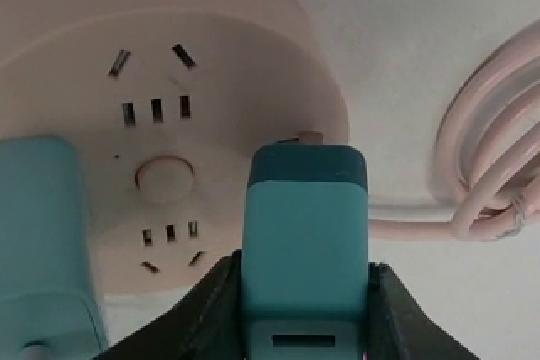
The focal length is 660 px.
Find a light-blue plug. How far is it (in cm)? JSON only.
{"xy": [12, 251], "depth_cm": 12.4}
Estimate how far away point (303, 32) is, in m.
0.160
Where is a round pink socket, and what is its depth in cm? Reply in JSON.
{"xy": [121, 41], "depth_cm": 13.4}
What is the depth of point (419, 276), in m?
0.312
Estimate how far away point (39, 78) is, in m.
0.134
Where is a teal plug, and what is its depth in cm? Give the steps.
Pixel: (303, 229)
Edges: (241, 268), (367, 268)
Apparent size = 367 - 241 = 126 px
True size ≈ 2.5 cm
Depth = focal length · true size / apparent size = 660 · 2.5 / 126 = 13.1 cm
